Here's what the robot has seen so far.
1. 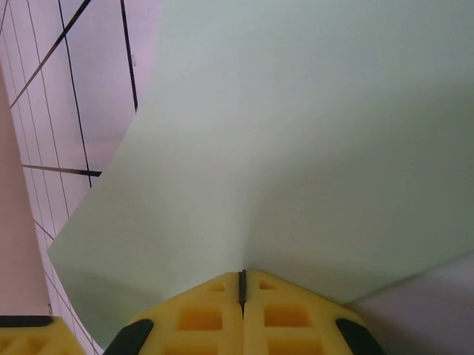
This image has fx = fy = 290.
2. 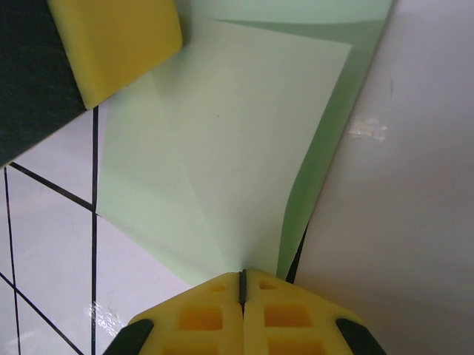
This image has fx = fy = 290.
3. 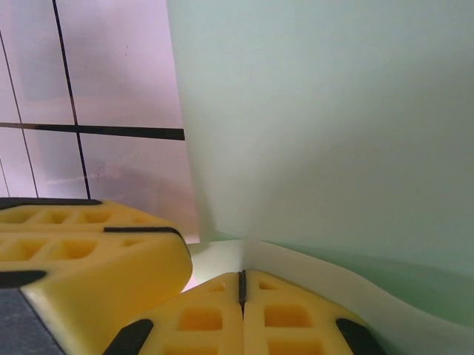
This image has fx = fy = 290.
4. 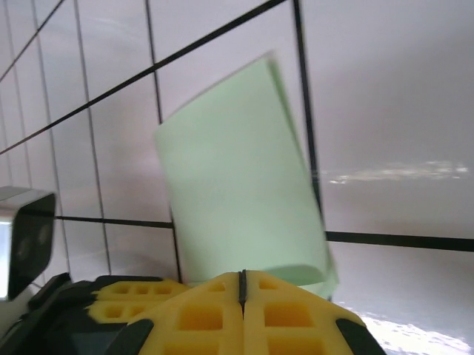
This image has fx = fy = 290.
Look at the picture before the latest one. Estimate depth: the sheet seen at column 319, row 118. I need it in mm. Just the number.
68

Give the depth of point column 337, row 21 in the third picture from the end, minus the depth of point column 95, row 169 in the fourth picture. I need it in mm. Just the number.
-180

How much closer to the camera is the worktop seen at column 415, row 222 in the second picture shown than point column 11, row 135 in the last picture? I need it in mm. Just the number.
352

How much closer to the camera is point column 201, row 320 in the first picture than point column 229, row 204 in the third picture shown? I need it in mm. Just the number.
21

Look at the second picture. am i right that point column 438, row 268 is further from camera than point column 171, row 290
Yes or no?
no

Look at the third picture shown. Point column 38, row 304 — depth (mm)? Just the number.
62

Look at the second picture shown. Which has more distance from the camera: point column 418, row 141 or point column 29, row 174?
point column 29, row 174

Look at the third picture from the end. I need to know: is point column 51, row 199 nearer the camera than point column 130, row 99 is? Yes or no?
no

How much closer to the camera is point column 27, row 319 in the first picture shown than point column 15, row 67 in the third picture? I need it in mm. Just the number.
84

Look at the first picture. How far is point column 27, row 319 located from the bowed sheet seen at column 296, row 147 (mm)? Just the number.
120

